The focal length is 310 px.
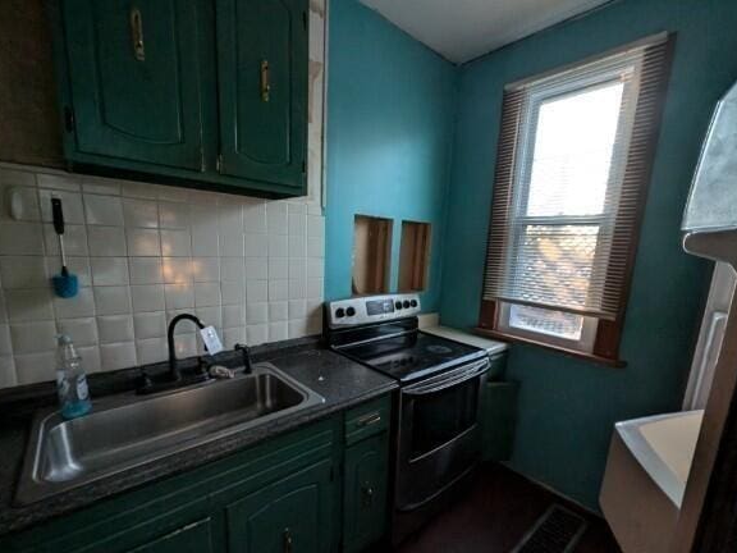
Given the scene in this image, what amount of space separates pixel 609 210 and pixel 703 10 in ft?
2.84

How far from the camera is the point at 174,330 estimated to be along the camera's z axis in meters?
1.32

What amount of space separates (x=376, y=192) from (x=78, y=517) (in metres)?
1.74

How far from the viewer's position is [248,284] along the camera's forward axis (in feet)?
4.87

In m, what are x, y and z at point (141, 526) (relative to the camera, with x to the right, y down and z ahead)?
(-0.58, 0.64, 0.80)

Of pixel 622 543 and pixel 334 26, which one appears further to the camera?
pixel 334 26

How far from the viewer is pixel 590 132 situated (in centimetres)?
162

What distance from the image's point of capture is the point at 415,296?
6.85 ft

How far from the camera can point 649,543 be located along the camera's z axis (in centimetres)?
62

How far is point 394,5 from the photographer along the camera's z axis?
1.64 m

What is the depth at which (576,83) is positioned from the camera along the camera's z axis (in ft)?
5.42

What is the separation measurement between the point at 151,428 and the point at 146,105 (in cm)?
113

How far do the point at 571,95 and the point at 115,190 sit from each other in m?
2.25

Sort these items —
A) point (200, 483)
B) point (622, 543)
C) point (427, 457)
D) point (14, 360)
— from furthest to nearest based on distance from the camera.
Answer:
1. point (427, 457)
2. point (14, 360)
3. point (200, 483)
4. point (622, 543)

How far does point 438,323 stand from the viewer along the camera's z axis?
7.94 ft

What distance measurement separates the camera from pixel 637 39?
1.42 m

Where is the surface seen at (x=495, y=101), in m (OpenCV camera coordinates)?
(0.84, -1.15, 1.99)

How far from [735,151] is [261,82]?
1375 millimetres

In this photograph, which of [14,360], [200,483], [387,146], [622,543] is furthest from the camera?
[387,146]

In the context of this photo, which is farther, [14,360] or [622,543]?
[14,360]

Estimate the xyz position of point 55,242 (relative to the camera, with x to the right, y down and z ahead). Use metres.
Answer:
(-1.05, -0.11, 1.07)

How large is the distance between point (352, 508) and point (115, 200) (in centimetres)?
151

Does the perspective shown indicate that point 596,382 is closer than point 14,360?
No
